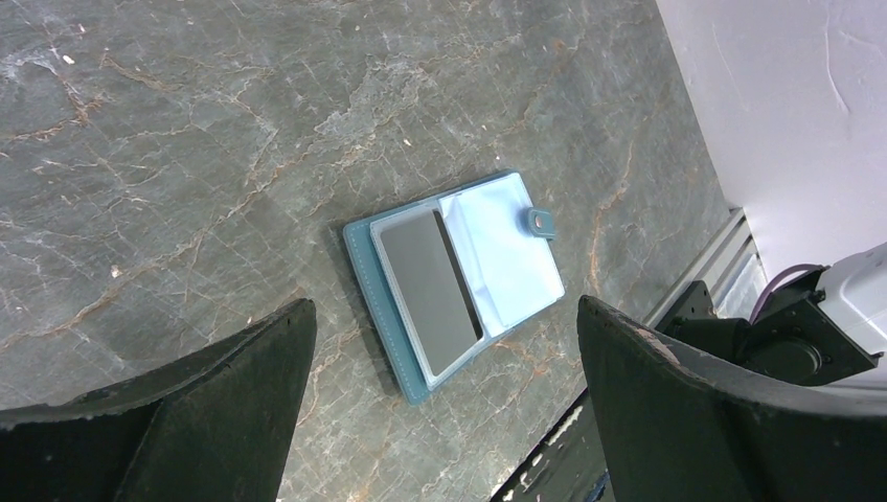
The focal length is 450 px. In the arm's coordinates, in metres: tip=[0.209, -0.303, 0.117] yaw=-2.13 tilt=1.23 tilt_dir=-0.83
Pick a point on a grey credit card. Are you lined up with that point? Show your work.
Grey credit card: pixel (416, 246)
Going straight down, the gripper lands at: (319, 331)
Gap right in the picture: about 0.049 m
Gap up in the picture: about 0.050 m
Picture right, in the arm's axes = (cos(yaw), sin(yaw)) = (cos(-2.13), sin(-2.13)) = (-0.531, -0.848)
Picture up, in the arm's axes = (-sin(yaw), cos(yaw)) = (0.848, -0.531)
Move = gap right * picture right + gap up * picture up = 0.049 * (-0.531, -0.848) + 0.050 * (0.848, -0.531) = (0.016, -0.068) m
New position = tip + move = (0.209, -0.303) + (0.016, -0.068) = (0.225, -0.371) m
Distance to move = sqrt(0.016^2 + (-0.068)^2) = 0.070 m
Lined up (within 0.02 m)? 0.070 >= 0.02, so no
